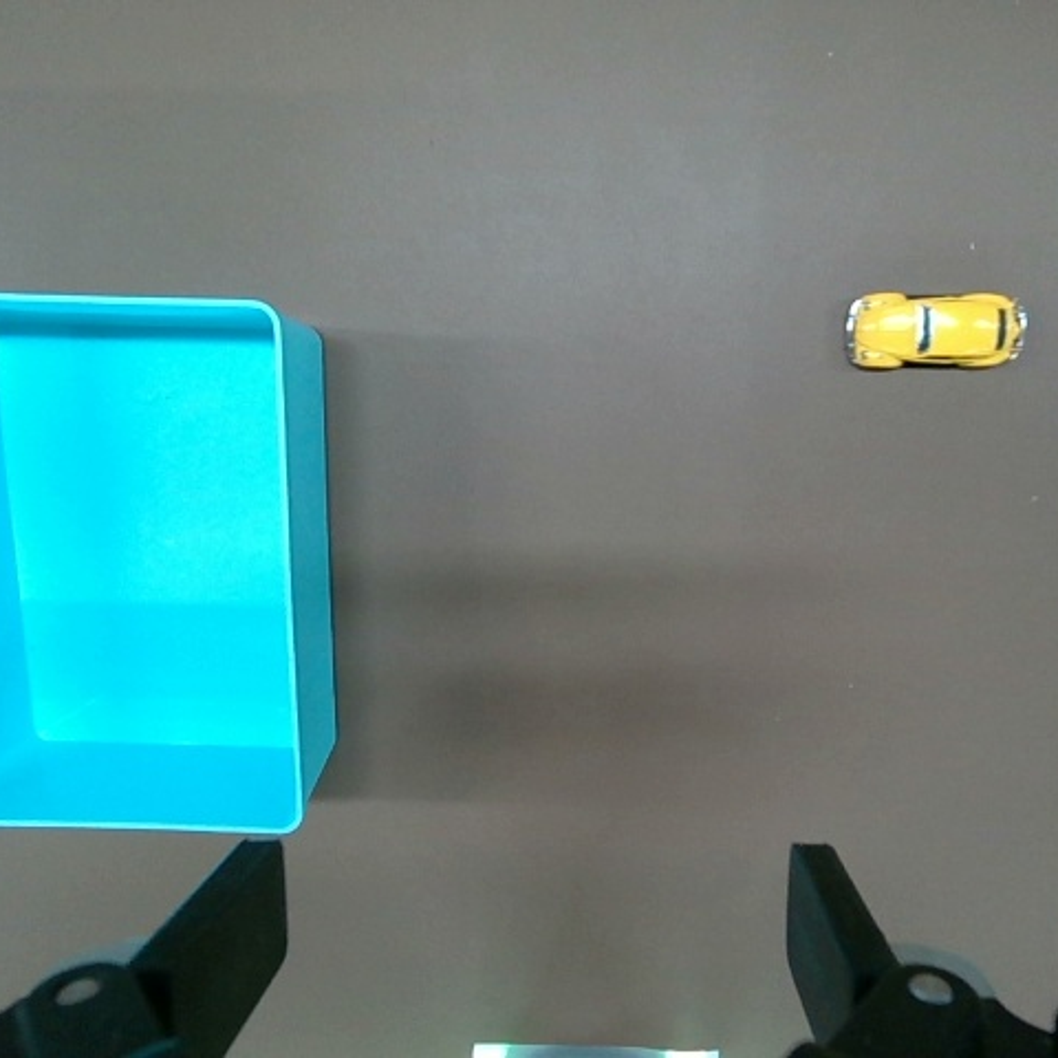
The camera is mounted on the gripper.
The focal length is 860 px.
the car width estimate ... 1.7 inches.
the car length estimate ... 4.6 inches.
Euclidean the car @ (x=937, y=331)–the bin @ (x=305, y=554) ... 16.4 inches.
